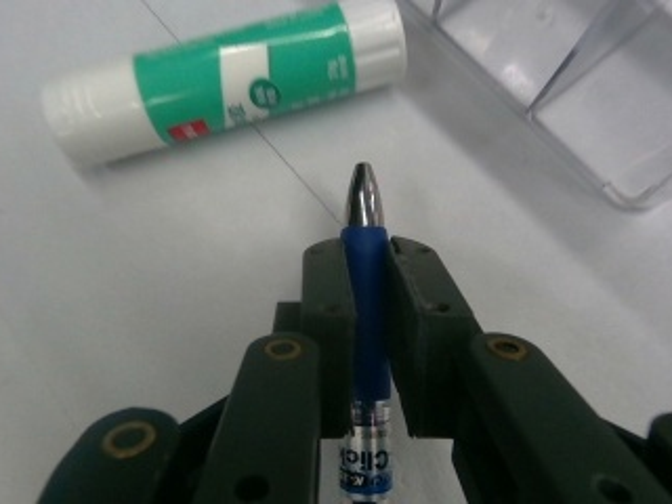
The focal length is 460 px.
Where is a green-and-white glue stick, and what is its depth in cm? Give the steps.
Pixel: (143, 101)
Opposite edges: (50, 127), (401, 33)
Apparent size = sqrt((401 - 50)^2 + (127 - 33)^2) = 363 px
Actual size: about 9.5 cm
Depth = focal length * actual size / apparent size = 460 * 9.5 / 363 = 12.0 cm
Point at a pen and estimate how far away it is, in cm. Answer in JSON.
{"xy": [366, 467], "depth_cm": 9.1}
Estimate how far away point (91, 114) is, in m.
0.119
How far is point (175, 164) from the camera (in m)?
0.139
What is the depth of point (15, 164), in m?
0.143
